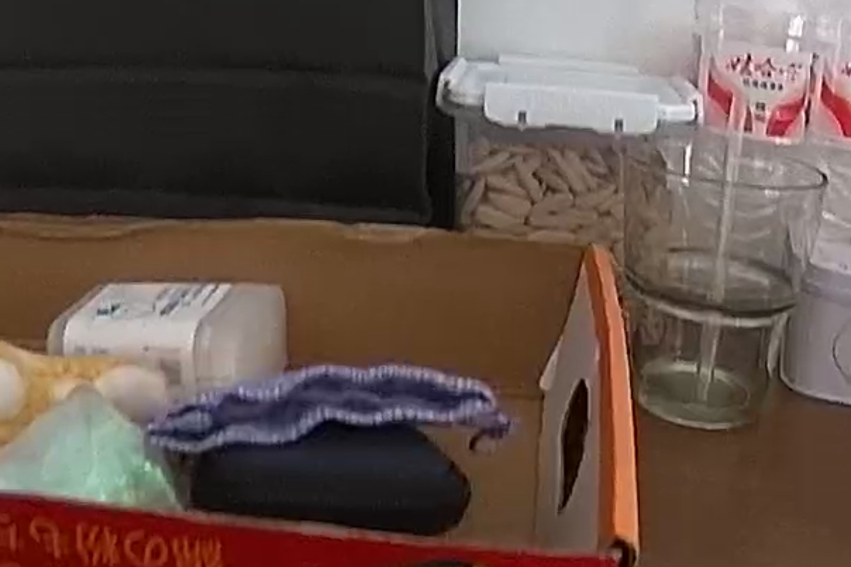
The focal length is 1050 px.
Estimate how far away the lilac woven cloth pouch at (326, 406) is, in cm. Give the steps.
True span ≈ 8.5 cm
Edge pixels: (163, 415), (495, 398)
Span in pixels = √((495 − 163)² + (415 − 398)²) = 332 px
Depth = focal length × true span / span in pixels = 1050 × 8.5 / 332 = 26.9 cm
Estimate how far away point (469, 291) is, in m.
0.421
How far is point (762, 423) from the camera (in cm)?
41.7
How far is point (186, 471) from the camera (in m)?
0.272
